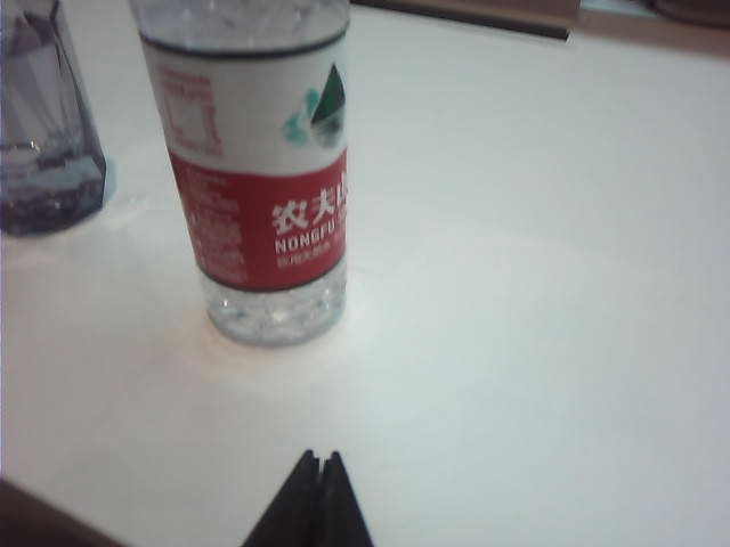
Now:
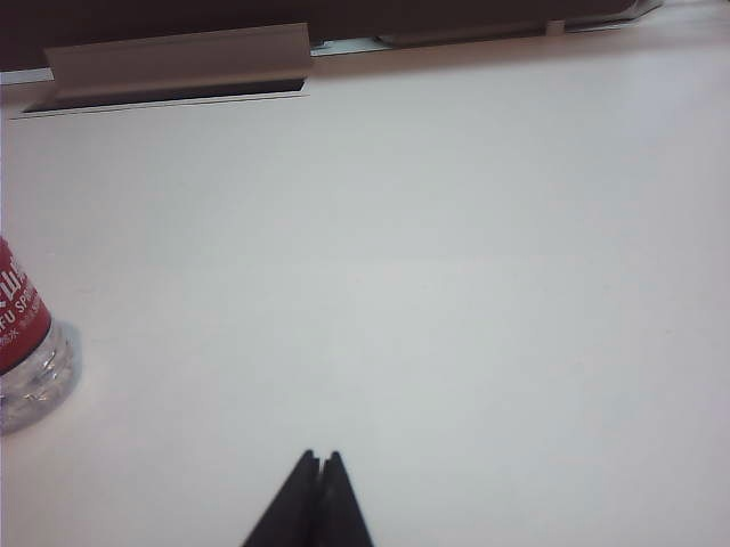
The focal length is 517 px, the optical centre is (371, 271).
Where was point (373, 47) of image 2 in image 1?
[645, 13]
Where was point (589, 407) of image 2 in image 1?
out of view
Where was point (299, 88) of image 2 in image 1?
[565, 38]
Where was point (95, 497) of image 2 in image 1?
[373, 482]
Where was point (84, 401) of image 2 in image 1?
[350, 347]
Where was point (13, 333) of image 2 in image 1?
[323, 253]
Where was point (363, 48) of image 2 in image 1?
[634, 11]
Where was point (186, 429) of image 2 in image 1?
[477, 432]
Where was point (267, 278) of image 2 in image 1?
[555, 265]
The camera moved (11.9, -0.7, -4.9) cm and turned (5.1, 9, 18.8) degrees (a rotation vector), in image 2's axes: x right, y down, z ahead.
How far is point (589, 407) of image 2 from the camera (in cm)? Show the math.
Same point in image 1: out of view, so can't triangulate
Depth by eye ~ 23.2 cm
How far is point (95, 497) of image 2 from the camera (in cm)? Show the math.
Same point in image 1: (373, 482)
Lens distortion: small
With the camera's turn undone = (373, 482) rotated by (-5.1, -9, -18.8) degrees = (370, 538)
Shift in x = 370 - 95 = 275 px
Pixels from centre = 370 - 371 = -1 px
Depth = (focal length * move right - pixels from centre * move ahead) / shift = (517 * 11.9 - (-1) * (-4.9)) / 275 = (6152.3 - 4.9) / 275 = 6147.4 / 275 = 22.4 cm
